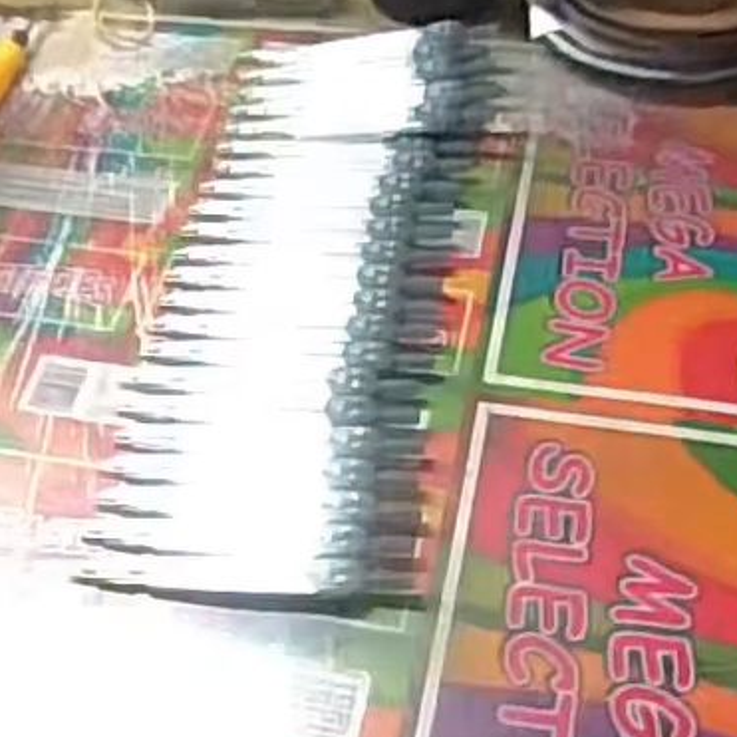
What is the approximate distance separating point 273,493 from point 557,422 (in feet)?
0.36

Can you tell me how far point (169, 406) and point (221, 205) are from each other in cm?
11.9

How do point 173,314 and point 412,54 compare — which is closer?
point 173,314

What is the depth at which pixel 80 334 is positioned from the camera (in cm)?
46.2

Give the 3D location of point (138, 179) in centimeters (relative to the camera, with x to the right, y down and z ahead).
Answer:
(-10.5, -8.5, 53.3)

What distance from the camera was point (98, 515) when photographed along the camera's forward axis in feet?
1.30

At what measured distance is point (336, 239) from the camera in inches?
19.42

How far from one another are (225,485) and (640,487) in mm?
144

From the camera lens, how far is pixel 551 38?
0.59m

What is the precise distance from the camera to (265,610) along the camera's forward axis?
36.7cm

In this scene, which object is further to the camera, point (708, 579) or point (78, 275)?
point (78, 275)

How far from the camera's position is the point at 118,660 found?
357 millimetres

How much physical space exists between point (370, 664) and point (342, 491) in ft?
0.22

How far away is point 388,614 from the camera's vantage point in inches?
14.55

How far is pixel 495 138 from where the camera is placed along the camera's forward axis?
54.9 cm

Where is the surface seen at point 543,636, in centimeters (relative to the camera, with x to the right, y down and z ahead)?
(5.6, 8.6, 36.7)

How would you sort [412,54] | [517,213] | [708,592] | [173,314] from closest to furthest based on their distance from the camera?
1. [708,592]
2. [173,314]
3. [517,213]
4. [412,54]

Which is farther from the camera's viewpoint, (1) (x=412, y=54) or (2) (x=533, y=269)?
(1) (x=412, y=54)

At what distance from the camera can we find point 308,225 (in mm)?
500

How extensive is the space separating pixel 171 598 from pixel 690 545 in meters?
0.17

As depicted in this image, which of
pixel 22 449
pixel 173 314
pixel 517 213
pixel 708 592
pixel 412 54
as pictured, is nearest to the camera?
pixel 708 592

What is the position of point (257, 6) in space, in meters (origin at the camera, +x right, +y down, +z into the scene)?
(-0.059, -0.182, 0.619)

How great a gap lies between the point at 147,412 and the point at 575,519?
0.16 metres
